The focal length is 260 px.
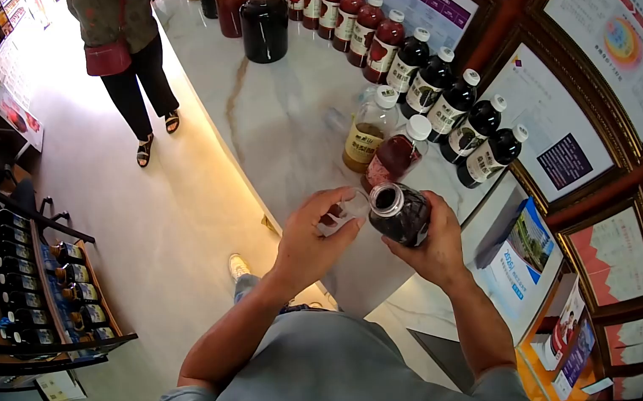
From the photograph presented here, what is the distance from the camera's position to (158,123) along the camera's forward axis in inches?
55.49

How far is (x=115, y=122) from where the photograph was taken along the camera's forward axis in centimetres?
110.4

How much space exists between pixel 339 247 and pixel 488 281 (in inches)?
19.07

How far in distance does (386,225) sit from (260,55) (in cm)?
65.9

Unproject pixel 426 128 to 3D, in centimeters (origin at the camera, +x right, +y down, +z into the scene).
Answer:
(16.7, -11.2, 38.0)

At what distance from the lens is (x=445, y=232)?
0.323 metres

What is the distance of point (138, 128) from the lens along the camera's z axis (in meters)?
1.271

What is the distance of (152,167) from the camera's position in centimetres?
137.8

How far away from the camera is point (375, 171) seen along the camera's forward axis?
522 millimetres

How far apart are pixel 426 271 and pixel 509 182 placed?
1.777 ft

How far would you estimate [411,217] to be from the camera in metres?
0.348

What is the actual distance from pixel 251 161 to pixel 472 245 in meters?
0.594

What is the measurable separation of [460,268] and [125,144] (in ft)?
5.295

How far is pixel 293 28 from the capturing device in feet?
2.710

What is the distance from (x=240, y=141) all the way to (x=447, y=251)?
52.5 centimetres

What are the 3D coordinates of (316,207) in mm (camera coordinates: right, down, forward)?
(-5, 8, 295)

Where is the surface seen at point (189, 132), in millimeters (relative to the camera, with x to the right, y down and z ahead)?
(-841, -413, 1461)

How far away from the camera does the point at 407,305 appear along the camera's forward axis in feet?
3.251
